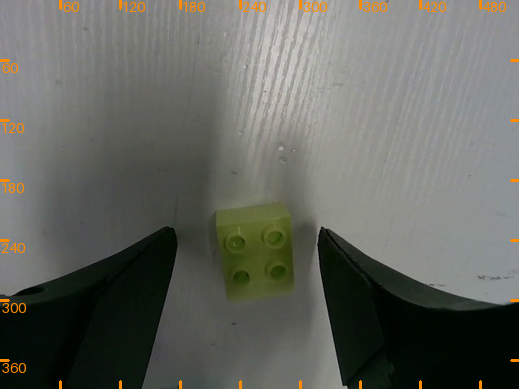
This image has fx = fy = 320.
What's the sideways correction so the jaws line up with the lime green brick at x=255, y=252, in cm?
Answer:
right: 0.5
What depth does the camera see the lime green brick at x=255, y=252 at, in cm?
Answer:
13.7
